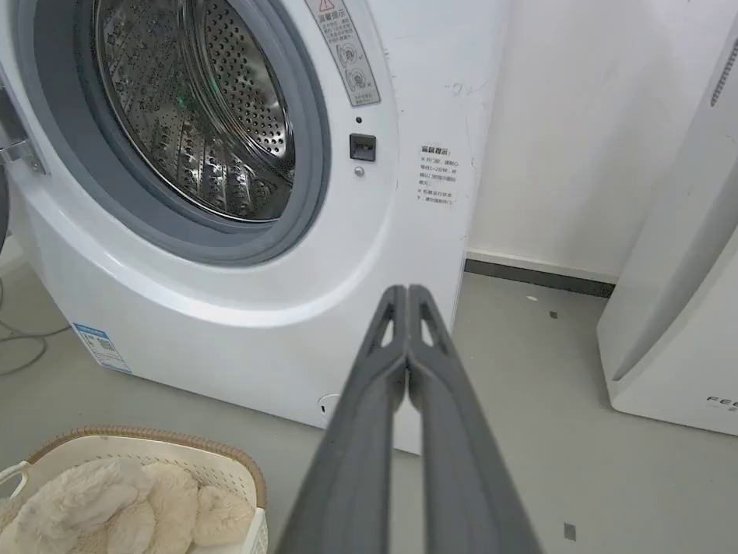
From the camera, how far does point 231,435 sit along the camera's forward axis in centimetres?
64.4

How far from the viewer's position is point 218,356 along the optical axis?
576mm

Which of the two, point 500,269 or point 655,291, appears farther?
point 500,269

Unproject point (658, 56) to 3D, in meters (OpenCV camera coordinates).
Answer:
(0.502, -0.383, 0.609)

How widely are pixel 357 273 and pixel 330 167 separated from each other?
112 mm

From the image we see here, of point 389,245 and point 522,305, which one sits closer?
point 389,245

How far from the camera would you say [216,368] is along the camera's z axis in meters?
0.602

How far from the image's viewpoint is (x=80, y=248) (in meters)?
0.526

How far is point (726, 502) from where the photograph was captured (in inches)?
20.52

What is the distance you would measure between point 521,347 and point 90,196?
2.500 feet

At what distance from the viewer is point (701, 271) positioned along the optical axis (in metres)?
0.472

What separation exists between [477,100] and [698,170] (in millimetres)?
418

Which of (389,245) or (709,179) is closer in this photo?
(389,245)

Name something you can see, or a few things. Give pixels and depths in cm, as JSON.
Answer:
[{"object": "plush toy", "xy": [114, 504], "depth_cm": 39.7}, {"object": "basket", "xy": [138, 434], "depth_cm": 48.8}]

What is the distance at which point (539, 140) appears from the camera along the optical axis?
2.482ft

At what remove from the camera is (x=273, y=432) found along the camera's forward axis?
64.8 centimetres

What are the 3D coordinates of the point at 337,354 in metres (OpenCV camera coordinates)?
(-0.038, 0.096, 0.485)

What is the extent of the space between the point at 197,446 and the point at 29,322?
2.210ft
